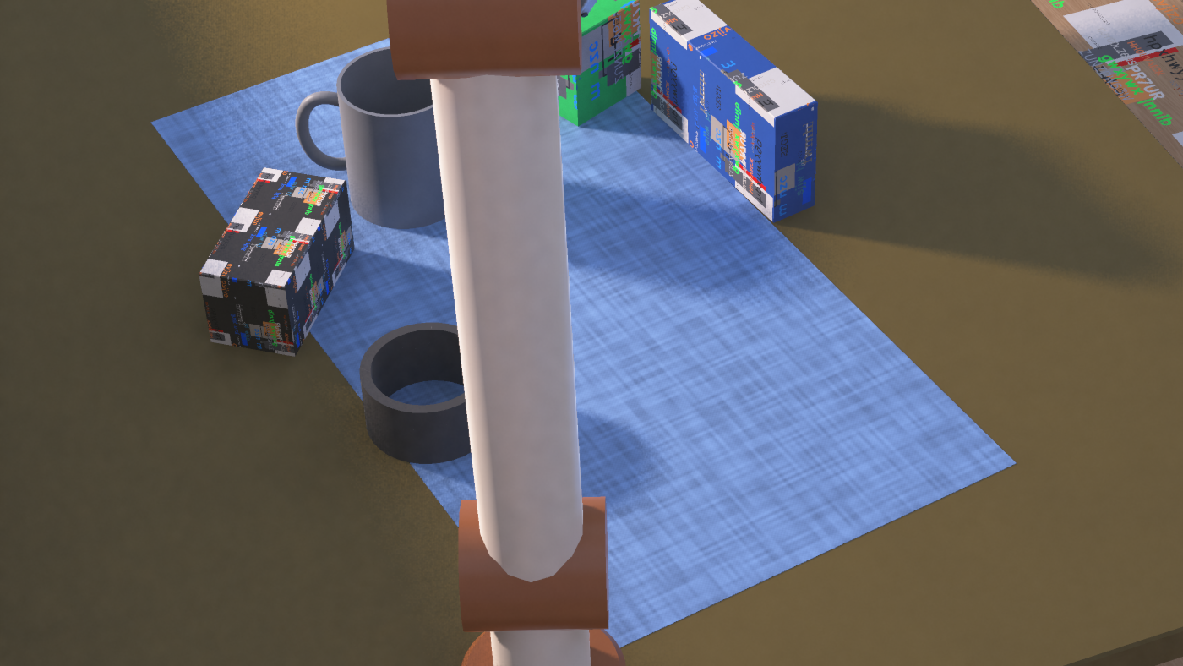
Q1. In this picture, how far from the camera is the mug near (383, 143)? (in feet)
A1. 6.1

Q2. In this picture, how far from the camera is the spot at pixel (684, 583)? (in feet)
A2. 5.4

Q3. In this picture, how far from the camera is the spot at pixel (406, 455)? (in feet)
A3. 5.7

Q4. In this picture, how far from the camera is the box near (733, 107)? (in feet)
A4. 6.2

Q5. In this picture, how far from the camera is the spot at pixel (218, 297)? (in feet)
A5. 5.9

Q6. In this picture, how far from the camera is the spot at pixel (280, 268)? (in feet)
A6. 5.9

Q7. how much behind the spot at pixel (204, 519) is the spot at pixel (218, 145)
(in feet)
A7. 1.0

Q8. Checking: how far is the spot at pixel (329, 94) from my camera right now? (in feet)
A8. 6.2

